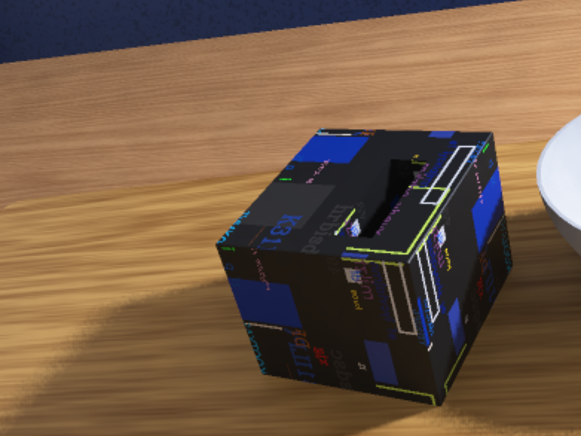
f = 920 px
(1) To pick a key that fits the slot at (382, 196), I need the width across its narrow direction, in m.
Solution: 0.018 metres
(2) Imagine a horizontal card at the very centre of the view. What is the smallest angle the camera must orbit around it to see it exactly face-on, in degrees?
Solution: 60°
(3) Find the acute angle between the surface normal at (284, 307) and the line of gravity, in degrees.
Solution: 90°
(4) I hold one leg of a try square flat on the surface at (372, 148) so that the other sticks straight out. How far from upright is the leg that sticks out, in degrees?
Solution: 0°
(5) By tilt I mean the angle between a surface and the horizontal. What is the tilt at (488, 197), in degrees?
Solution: 90°
